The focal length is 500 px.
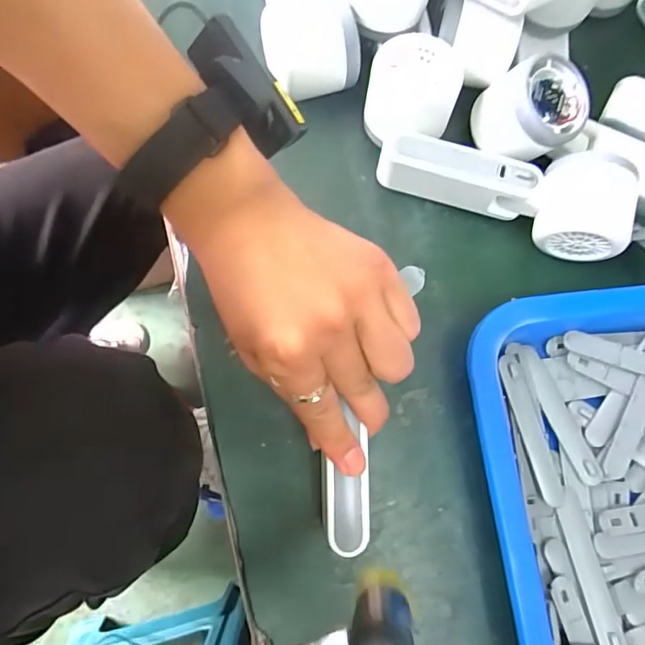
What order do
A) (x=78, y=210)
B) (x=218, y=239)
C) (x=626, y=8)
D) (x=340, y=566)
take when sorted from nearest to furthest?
1. (x=218, y=239)
2. (x=340, y=566)
3. (x=626, y=8)
4. (x=78, y=210)

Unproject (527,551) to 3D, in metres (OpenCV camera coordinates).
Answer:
(0.121, 0.135, 0.290)

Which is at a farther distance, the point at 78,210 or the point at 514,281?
the point at 78,210

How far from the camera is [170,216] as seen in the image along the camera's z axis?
246 mm

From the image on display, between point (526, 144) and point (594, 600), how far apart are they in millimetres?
280

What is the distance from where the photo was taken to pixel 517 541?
0.292 m

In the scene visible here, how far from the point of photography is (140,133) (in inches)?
8.79

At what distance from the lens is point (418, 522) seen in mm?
306

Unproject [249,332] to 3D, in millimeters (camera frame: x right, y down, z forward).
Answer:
(-34, 5, 230)

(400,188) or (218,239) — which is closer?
(218,239)

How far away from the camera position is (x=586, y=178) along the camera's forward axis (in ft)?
1.025

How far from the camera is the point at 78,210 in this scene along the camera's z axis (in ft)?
1.743

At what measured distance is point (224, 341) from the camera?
0.319m

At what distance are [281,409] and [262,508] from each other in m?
0.061

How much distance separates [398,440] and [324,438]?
8.1 centimetres

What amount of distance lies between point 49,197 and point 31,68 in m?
0.335

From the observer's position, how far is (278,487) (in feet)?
1.006

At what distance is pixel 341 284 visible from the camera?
0.734 feet

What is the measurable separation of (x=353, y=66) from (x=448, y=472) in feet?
0.917

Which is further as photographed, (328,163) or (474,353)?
(328,163)

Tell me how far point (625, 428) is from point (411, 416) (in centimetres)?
13.7

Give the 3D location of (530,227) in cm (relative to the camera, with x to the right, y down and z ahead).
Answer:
(14.3, -6.5, 34.1)

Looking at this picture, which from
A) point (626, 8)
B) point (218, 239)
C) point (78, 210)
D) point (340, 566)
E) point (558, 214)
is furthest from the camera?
point (78, 210)
